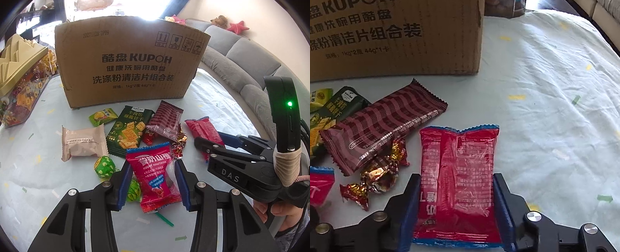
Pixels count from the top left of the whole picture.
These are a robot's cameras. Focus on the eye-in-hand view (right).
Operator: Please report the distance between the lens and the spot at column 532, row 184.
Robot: 5.0 in
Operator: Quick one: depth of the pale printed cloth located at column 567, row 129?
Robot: 6.0 in
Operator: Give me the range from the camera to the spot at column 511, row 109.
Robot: 6.4 in
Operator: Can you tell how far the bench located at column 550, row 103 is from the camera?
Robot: 6.6 in
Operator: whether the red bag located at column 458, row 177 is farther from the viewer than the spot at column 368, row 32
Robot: no
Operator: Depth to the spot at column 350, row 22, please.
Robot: 5.0 in
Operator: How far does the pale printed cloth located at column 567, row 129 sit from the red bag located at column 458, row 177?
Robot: 4.1 in
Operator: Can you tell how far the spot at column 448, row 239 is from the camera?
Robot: 3.8 in
